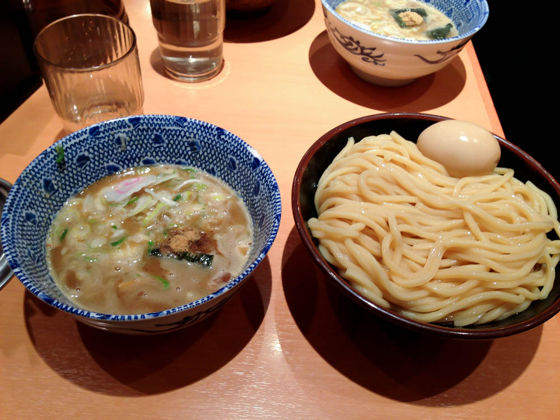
Prompt: Guess how far the nori seaweed piece at (187, 257) is from the lens.
Response: ~367 millimeters.

